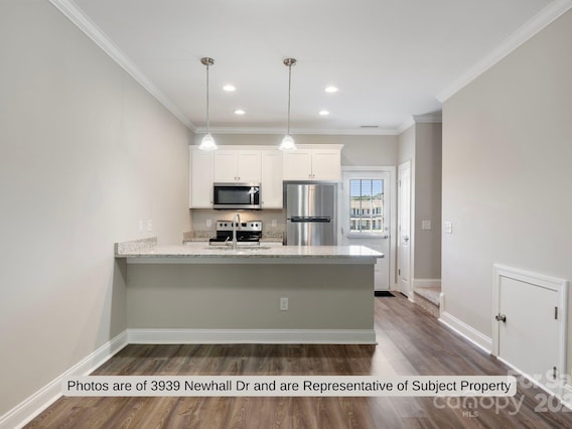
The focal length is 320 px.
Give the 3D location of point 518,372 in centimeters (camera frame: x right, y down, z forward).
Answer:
(186, 126, 255)

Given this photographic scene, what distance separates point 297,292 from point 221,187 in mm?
2533

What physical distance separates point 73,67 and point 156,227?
6.22 ft

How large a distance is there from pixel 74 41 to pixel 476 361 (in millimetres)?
4113

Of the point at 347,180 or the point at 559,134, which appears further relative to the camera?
the point at 347,180

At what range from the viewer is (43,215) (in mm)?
2063

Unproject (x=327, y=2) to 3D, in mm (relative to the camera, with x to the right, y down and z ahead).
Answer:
(288, -1464, 2208)

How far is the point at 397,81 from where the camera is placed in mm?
3471

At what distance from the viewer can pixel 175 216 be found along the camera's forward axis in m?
4.51

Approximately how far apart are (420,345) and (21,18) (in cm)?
394

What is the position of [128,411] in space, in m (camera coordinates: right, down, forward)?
(-1.02, 1.27, 2.08)

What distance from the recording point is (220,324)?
3.17 metres

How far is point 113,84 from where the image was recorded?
9.42 feet

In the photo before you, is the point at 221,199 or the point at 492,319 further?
the point at 221,199

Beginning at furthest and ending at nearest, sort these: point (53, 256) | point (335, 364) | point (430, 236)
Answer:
point (430, 236)
point (335, 364)
point (53, 256)

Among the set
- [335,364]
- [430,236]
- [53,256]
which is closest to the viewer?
[53,256]

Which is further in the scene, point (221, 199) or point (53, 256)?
point (221, 199)

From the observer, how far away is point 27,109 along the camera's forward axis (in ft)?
6.36

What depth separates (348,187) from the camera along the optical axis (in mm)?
5463

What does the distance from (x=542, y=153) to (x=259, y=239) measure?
12.4ft

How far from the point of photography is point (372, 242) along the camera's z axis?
5.44m

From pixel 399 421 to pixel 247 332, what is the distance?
5.30 ft

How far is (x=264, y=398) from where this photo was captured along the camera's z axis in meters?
2.22
